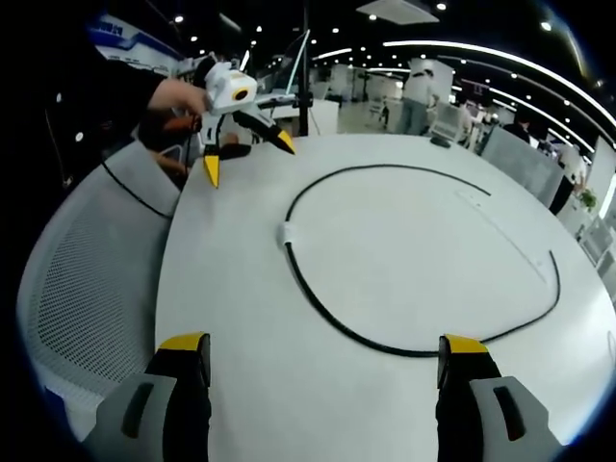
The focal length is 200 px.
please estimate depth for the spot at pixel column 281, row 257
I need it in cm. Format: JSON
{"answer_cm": 23.9}
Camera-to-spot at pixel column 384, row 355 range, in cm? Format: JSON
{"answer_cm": 15.3}
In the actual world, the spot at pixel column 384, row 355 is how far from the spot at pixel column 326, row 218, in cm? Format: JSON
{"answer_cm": 20.0}
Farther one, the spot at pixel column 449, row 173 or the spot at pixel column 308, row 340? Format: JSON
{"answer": "spot at pixel column 449, row 173"}
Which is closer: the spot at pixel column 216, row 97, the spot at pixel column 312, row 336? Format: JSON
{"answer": "spot at pixel column 312, row 336"}
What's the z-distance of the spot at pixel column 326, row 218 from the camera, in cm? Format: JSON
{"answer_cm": 29.5}
